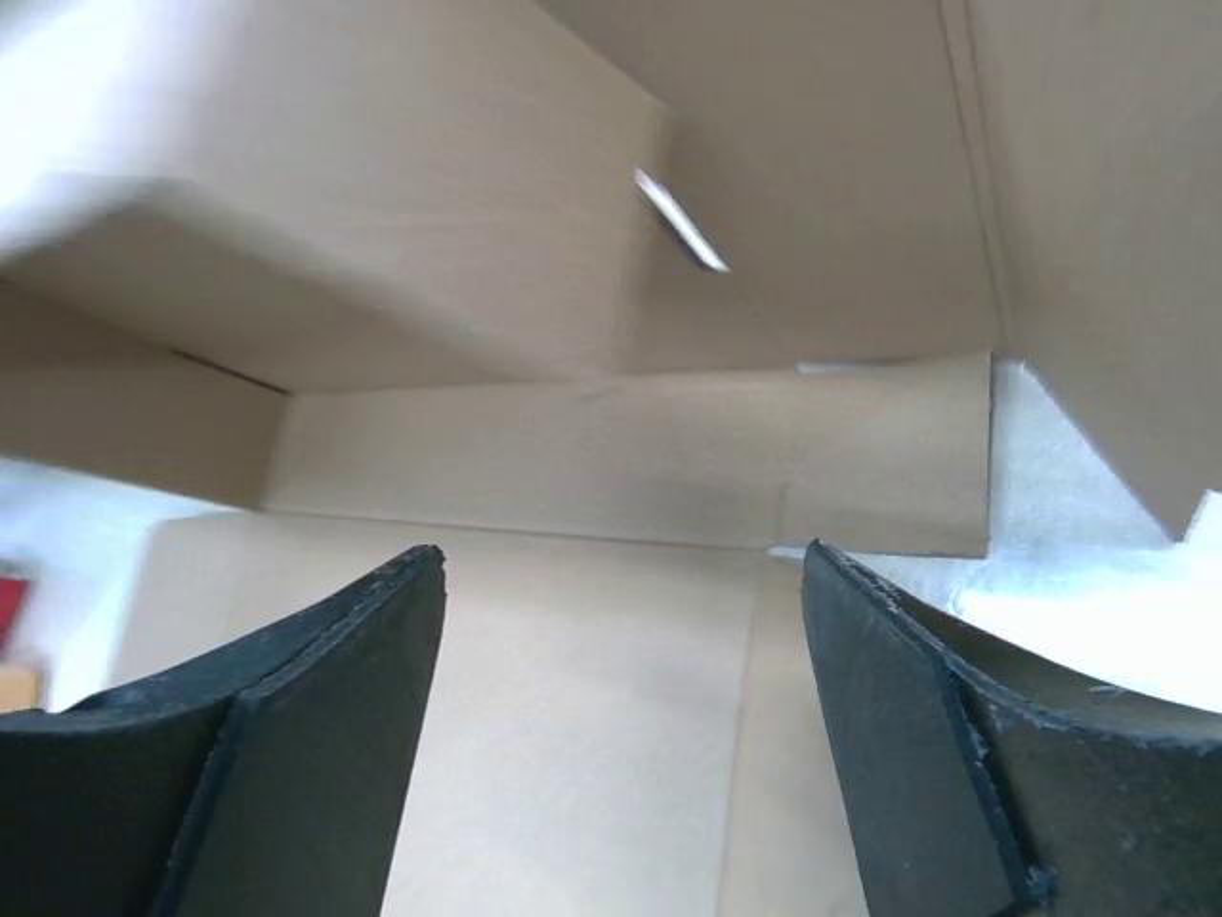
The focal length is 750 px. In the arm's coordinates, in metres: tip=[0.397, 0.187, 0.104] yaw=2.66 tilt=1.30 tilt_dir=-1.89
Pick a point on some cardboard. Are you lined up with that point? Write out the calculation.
Cardboard: pixel (867, 459)
Spot straight below the gripper: (773, 627)
Error right in the image ≈ 0.034 m
Error up in the image ≈ 0.046 m
Image right, in the arm's axes = (cos(yaw), sin(yaw)) = (cos(2.66), sin(2.66)) = (-0.886, 0.463)
Image up, in the arm's axes = (-sin(yaw), cos(yaw)) = (-0.463, -0.886)
Move = error right × image right + error up × image up = 0.034 × (-0.886, 0.463) + 0.046 × (-0.463, -0.886) = (-0.051, -0.025) m
New position = tip + move = (0.397, 0.187) + (-0.051, -0.025) = (0.346, 0.162) m
Distance to move = √((-0.051)² + (-0.025)²) = 0.057 m
Lined up (within 0.02 m)? 0.057 ≥ 0.02, so no
